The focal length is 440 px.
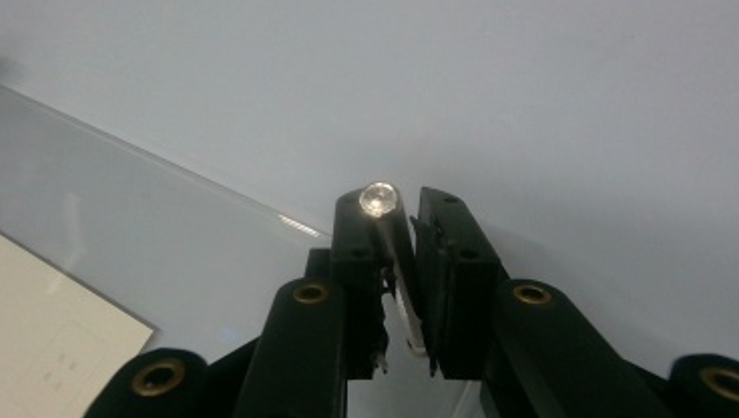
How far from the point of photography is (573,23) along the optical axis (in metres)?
0.171

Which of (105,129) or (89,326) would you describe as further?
(105,129)

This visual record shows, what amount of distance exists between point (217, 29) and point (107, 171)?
0.097 meters

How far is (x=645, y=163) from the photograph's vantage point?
5.22 inches

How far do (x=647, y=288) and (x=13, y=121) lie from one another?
293mm

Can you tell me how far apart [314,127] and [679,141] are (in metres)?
0.122

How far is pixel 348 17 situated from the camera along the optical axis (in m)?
0.207

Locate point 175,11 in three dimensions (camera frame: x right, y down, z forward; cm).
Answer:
(-11.5, -11.7, 25.2)

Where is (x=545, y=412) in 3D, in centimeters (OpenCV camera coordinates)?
(2.1, 2.5, 5.4)

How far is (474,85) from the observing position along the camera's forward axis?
0.165 meters

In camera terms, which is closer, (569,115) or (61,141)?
(569,115)

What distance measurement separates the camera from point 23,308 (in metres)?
0.155

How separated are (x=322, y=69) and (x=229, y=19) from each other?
80 millimetres

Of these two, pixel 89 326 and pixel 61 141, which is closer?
pixel 89 326

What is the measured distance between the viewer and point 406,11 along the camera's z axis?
20.0 centimetres

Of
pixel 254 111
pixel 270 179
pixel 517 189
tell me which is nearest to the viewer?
pixel 517 189

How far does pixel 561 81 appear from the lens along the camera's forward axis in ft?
0.514

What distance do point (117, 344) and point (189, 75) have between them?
132 mm

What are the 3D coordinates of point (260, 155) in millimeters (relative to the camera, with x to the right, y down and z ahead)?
(-43, -21, 171)

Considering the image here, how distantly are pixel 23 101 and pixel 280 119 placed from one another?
0.169 metres

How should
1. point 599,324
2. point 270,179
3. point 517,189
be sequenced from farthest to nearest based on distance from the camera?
point 270,179 → point 517,189 → point 599,324

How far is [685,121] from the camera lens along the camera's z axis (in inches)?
5.39

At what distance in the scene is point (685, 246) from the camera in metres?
0.117
